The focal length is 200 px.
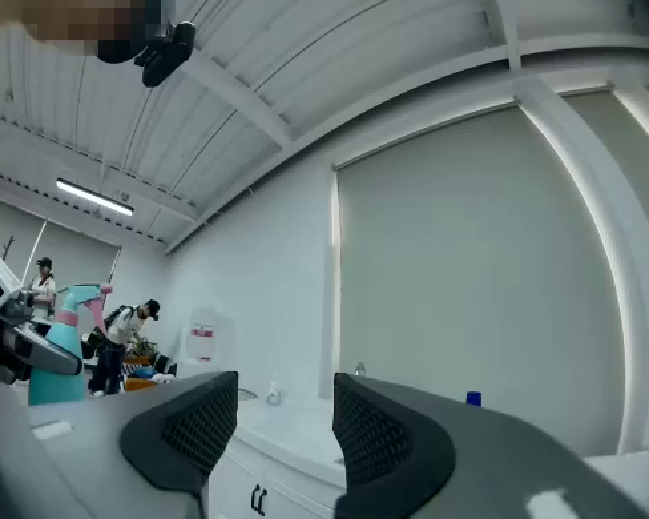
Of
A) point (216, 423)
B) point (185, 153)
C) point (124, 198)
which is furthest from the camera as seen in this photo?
point (124, 198)

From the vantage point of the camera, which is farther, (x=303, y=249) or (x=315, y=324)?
(x=303, y=249)

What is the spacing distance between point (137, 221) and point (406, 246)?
164.19 inches

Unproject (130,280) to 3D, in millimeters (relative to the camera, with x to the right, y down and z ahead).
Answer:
(-3693, 327, 2776)

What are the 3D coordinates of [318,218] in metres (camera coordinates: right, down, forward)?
(-0.038, -0.280, 1.384)

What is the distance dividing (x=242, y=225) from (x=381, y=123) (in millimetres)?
1564

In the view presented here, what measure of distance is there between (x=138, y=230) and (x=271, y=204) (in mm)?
3396

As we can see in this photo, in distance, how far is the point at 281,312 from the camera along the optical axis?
1.258 meters

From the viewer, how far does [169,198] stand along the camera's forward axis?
2.206 meters

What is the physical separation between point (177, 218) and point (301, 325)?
3004mm

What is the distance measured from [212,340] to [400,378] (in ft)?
4.783

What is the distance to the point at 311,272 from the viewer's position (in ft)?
4.088

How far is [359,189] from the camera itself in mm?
1495

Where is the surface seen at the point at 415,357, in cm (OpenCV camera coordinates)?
(46.6, 47.0, 91.1)

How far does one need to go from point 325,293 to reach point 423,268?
558 millimetres

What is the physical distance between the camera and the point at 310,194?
1526 mm

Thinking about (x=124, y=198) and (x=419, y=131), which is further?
(x=124, y=198)

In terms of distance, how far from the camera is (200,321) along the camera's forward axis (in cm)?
142.4

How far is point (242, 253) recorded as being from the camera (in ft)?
5.855

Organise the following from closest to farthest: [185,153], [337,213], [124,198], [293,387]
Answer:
[293,387]
[337,213]
[185,153]
[124,198]

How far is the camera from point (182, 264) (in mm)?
2802

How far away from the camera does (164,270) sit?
3.359m

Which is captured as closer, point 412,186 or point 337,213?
point 412,186
